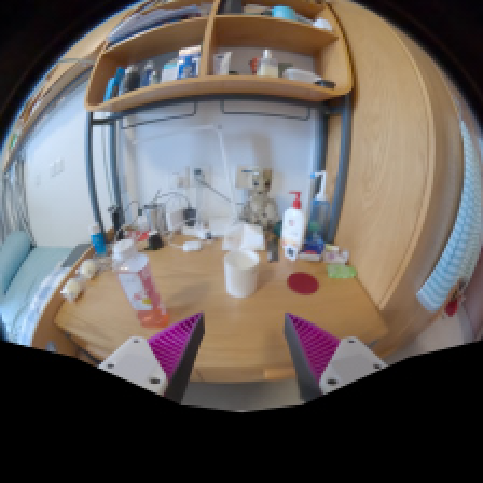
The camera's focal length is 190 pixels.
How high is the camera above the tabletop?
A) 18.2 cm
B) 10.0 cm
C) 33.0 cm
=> C) 33.0 cm
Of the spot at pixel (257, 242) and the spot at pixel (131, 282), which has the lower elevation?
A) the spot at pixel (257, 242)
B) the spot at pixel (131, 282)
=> A) the spot at pixel (257, 242)
